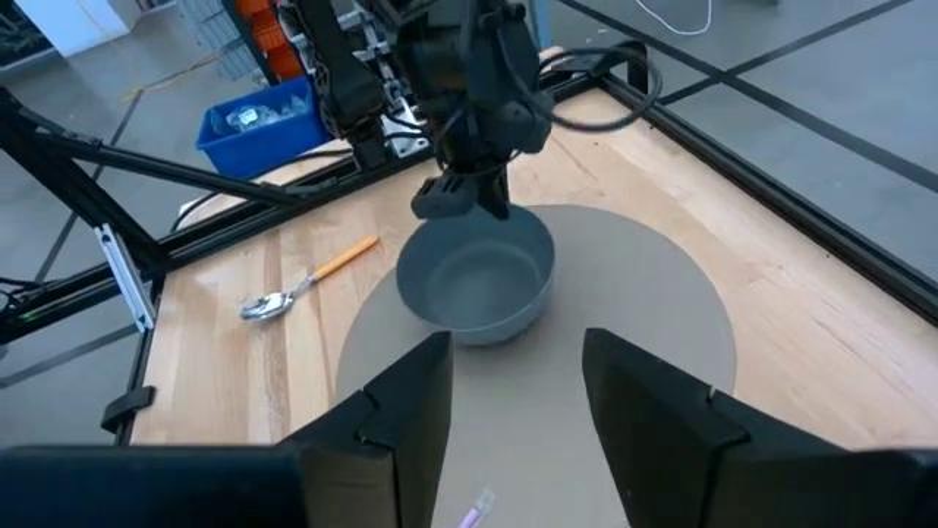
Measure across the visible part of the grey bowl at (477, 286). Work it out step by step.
Real size: about 16.0 cm
Edge pixels: (396, 285), (553, 269)
Size in the image = sqrt((553 - 396)^2 + (285 - 269)^2) = 158 px
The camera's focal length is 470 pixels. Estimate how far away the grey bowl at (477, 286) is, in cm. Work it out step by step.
Depth = focal length * real size / size in the image = 470 * 16.0 / 158 = 47.6 cm
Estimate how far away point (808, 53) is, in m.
2.133
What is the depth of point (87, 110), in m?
4.085
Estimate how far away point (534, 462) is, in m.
0.383
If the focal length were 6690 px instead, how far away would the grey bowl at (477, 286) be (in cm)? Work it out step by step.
Depth = focal length * real size / size in the image = 6690 * 16.0 / 158 = 677.5 cm
